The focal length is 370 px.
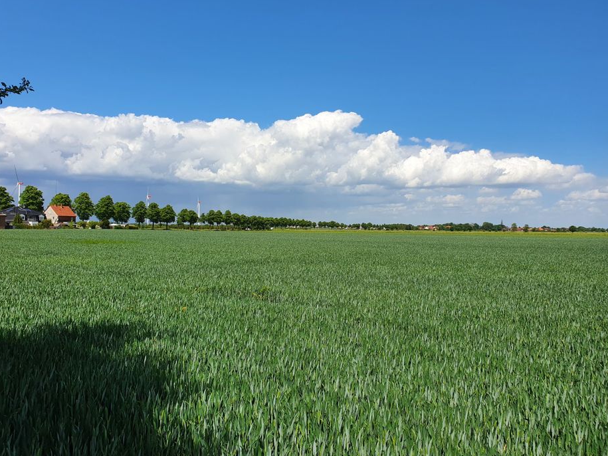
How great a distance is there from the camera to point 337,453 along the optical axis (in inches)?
129

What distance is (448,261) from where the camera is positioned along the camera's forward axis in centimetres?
2843

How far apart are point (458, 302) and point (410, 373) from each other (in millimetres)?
7569

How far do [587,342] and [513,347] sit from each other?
6.75 feet

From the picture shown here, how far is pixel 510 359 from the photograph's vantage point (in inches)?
250

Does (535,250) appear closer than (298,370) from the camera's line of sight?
No

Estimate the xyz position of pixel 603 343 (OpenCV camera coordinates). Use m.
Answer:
(6.39, 2.47, 7.97)

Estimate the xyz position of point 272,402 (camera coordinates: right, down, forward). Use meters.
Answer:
(-0.36, 1.95, 4.18)

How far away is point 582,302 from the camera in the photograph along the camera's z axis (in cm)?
1289

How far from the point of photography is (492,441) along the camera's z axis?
3.64 m

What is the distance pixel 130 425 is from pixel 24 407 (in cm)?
116

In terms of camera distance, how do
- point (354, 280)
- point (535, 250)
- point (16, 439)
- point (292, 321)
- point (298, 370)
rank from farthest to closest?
1. point (535, 250)
2. point (354, 280)
3. point (292, 321)
4. point (298, 370)
5. point (16, 439)

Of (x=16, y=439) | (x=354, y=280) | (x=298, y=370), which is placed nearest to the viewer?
(x=16, y=439)

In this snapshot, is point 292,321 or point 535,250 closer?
point 292,321

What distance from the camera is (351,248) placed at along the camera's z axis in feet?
143

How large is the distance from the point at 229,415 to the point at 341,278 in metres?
13.9

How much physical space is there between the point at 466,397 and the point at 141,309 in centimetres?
781

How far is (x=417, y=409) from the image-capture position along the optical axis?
167 inches

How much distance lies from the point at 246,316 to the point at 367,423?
18.9 feet

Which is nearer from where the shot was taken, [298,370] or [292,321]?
[298,370]

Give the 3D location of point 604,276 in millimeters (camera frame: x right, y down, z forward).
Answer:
(17161, 2773, 21301)

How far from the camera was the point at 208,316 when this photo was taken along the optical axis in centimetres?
891

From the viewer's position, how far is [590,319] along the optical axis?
10.2 m
